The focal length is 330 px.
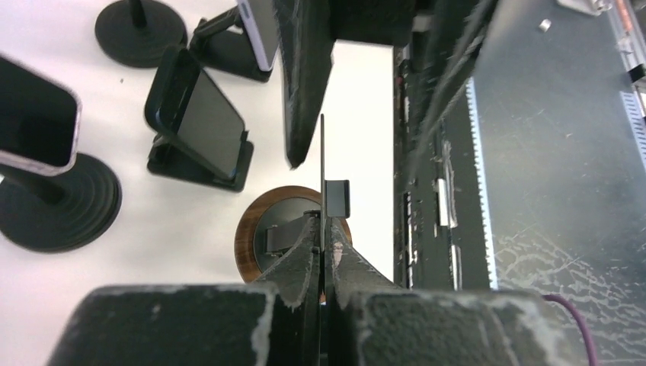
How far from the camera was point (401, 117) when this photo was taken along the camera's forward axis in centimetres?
50.5

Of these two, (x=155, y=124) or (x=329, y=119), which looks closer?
(x=155, y=124)

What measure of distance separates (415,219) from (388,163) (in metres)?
0.088

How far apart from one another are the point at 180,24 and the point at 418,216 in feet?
1.384

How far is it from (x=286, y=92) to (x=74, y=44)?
0.449m

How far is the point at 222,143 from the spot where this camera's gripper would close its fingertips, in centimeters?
23.0

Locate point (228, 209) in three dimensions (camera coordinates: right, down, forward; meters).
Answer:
(-0.119, 0.030, 0.394)

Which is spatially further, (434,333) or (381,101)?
(381,101)

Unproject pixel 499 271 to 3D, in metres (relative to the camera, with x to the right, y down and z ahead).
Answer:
(0.232, 0.119, 0.443)

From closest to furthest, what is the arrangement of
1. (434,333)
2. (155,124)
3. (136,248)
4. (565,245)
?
(434,333), (155,124), (136,248), (565,245)

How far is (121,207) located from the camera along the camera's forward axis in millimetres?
367

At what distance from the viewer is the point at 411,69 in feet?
1.789

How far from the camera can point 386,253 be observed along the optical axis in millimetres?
421

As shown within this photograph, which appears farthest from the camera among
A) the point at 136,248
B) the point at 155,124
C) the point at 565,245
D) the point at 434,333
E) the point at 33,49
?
the point at 565,245

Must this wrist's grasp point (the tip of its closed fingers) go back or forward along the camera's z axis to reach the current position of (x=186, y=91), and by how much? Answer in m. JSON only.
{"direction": "forward", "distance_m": 0.123}

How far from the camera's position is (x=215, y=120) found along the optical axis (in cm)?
32.4

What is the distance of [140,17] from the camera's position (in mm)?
419

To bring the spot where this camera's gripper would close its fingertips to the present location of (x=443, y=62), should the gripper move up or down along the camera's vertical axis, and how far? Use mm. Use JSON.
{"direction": "up", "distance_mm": 61}

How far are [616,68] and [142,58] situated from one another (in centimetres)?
87.9

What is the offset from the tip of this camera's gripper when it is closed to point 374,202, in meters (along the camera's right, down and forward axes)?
(0.064, 0.006, 0.293)

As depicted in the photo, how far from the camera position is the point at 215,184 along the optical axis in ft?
1.289

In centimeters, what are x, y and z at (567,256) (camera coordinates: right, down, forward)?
(35.2, 10.6, 47.8)

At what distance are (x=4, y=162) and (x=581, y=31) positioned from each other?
3.090ft

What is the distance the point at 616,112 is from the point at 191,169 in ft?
2.496

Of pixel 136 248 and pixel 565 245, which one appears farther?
pixel 565 245

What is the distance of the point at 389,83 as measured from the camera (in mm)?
524

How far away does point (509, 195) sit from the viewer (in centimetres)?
49.4
